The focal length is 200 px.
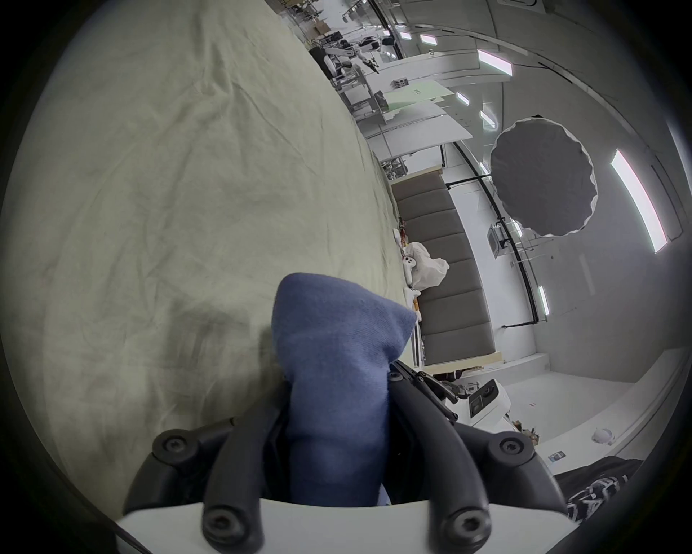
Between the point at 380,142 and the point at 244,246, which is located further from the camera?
the point at 380,142

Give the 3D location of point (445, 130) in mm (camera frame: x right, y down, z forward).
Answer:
(1445, -2157, 2258)

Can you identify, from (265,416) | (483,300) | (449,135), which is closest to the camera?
(265,416)

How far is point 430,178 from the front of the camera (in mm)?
1123

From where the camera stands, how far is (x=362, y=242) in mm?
373

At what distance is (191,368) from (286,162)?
0.660 ft

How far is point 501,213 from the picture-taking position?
5.126 meters

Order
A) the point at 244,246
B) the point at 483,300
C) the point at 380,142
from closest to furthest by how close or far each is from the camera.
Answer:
the point at 244,246, the point at 483,300, the point at 380,142

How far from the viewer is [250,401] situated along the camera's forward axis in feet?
0.306

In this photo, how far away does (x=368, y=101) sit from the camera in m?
3.118

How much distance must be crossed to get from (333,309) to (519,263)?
23.022 ft

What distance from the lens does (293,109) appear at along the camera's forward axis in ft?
0.759

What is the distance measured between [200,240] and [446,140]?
10.210 feet

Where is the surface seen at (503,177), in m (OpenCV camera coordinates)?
(1.098, -0.704, 1.042)

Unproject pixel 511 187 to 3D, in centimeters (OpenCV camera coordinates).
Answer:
(115.8, -63.0, 103.2)

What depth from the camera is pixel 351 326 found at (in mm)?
77

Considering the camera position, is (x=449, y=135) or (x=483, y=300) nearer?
(x=483, y=300)

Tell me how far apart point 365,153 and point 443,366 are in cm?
99.5

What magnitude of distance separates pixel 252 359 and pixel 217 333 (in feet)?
0.091

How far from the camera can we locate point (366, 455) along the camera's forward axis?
0.056m

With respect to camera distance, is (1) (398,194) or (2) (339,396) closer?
(2) (339,396)

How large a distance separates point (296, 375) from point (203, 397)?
0.172ft

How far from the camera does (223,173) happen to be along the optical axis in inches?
4.32
